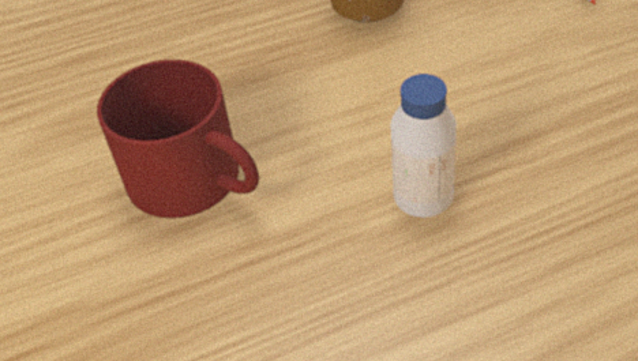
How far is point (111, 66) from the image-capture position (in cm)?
73.6

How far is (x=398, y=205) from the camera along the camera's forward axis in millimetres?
602

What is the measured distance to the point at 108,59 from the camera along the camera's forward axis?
0.742 meters

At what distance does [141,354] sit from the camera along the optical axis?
545 millimetres

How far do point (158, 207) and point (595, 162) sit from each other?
1.054 ft

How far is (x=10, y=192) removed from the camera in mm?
647

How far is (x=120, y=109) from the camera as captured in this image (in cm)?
61.7

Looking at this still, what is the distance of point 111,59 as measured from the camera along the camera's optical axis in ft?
2.433

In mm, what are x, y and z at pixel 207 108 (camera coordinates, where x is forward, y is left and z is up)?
(637, 83, 55)

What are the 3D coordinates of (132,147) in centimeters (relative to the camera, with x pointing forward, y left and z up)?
(56.4, 12.2, 2.2)

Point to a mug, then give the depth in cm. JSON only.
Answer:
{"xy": [183, 160], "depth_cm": 57.4}

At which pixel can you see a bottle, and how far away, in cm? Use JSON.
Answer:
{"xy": [423, 147], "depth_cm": 54.1}

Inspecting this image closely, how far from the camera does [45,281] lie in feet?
1.936
